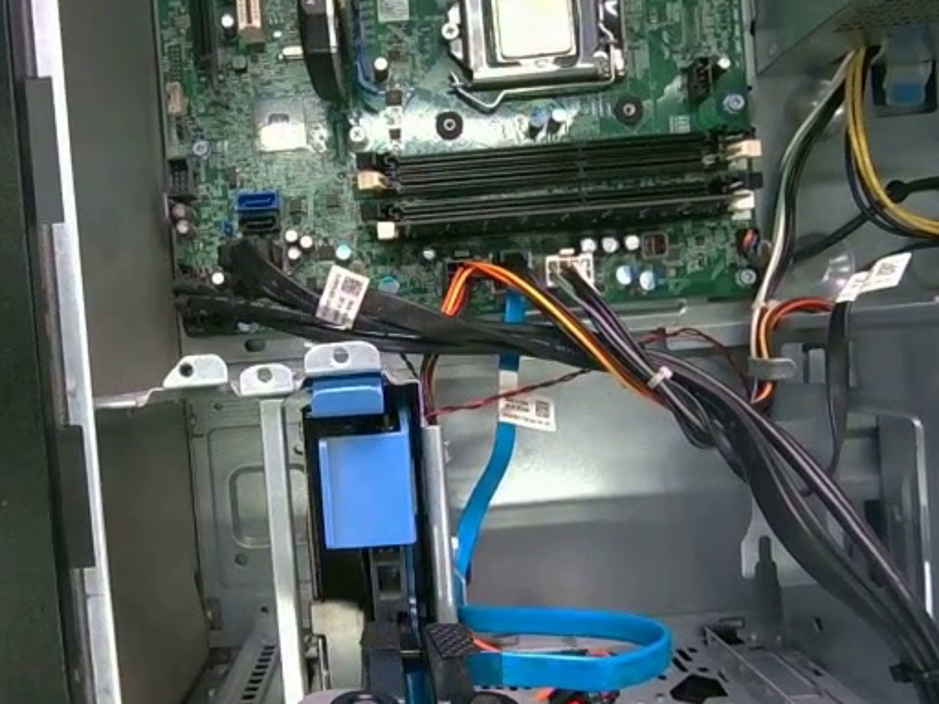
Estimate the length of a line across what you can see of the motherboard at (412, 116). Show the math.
Actual size ≈ 24.5 cm
Edges: (165, 116), (749, 116)
Size in the image = 749 - 165 = 584 px
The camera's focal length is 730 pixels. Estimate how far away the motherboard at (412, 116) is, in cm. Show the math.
Distance from the camera = focal length · actual size / size in the image = 730 · 24.5 / 584 = 30.6 cm
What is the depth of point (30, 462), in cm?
15.5
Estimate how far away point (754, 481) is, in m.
0.22
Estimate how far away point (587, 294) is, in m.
0.26
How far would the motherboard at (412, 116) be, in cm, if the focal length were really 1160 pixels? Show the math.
Distance from the camera = focal length · actual size / size in the image = 1160 · 24.5 / 584 = 48.7 cm
